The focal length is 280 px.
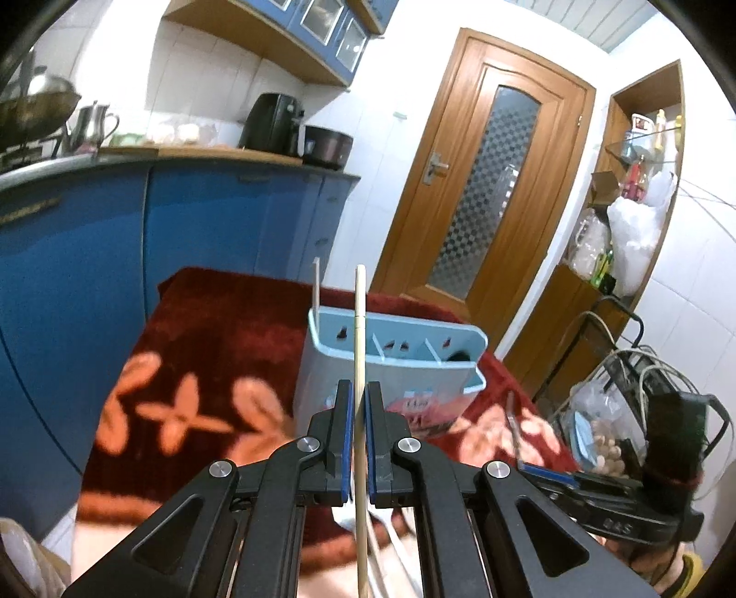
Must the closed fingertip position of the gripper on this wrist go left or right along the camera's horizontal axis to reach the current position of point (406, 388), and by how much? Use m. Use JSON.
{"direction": "right", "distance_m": 0.037}

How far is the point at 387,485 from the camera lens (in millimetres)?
68

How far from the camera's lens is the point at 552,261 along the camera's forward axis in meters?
1.29

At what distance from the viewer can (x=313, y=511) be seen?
0.605 ft

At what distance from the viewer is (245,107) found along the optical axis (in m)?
1.03

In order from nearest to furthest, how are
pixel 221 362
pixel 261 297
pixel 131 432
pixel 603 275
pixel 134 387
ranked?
pixel 131 432, pixel 134 387, pixel 221 362, pixel 261 297, pixel 603 275

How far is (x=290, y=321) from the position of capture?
40.7 centimetres

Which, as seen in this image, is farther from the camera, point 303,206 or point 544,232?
point 544,232

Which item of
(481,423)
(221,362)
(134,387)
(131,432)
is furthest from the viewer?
(481,423)

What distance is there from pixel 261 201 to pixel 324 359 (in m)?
0.80

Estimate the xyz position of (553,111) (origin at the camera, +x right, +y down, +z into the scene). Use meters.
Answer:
(1.050, -1.115, 0.978)

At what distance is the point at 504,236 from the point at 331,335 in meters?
1.44

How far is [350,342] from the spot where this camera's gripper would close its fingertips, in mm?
140

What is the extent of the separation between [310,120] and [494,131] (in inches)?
41.47

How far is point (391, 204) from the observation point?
1492 millimetres

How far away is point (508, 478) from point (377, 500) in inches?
1.44

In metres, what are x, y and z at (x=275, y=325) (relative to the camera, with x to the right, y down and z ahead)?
(-0.121, 0.015, 0.385)

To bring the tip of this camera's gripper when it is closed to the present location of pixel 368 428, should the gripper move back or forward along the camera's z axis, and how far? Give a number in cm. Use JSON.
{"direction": "back", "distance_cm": 3.7}

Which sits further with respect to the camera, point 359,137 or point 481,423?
point 359,137

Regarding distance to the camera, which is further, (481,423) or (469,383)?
(481,423)

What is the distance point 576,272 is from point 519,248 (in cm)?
39.3

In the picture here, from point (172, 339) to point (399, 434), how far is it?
314mm

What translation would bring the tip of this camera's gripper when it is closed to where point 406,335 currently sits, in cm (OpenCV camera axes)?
(4.5, -1.4, 15.3)

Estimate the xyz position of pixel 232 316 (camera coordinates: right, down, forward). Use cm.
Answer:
(-18.0, 0.2, 37.0)

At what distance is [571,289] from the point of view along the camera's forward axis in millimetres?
1003

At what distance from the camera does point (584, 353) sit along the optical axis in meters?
0.57

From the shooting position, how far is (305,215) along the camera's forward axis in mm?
1161
